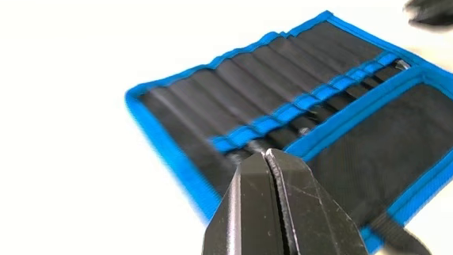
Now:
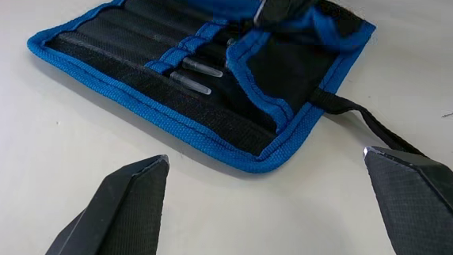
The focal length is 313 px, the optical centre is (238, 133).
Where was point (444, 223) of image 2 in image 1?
on the gripper
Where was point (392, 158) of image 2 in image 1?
on the gripper
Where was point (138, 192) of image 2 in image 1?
on the gripper
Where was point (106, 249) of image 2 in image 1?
on the gripper
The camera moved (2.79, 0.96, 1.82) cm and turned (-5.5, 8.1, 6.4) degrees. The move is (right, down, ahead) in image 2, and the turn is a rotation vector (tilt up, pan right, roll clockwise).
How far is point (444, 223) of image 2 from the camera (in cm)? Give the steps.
Match in image 1: it moves with the camera, so can't triangulate
Depth ≈ 6.4 cm
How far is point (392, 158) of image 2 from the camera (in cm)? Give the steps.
Match in image 1: it moves with the camera, so can't triangulate
Depth ≈ 8.5 cm
